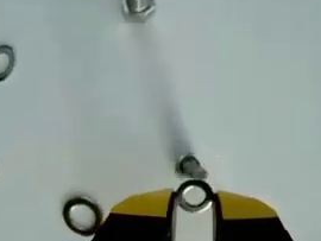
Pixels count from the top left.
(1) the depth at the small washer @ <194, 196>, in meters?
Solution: 0.129 m
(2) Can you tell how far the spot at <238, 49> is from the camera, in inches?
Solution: 8.4 in
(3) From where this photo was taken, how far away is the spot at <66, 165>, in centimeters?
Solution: 19.9 cm
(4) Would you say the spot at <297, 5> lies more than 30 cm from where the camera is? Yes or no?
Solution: no
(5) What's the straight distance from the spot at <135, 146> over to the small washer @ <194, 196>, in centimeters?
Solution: 8.5 cm
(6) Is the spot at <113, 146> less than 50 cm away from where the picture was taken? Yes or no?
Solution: yes
